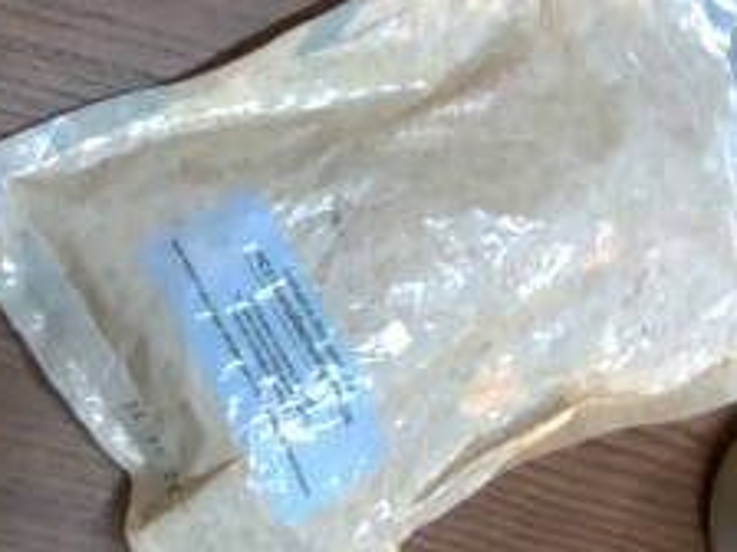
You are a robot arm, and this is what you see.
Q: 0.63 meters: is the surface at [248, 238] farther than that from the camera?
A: no
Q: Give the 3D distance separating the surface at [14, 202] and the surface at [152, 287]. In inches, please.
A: 1.6
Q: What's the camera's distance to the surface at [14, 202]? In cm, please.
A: 25.2
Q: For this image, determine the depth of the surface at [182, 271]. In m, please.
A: 0.255
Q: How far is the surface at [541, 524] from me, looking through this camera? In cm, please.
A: 33.0
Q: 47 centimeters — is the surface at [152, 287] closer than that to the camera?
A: yes
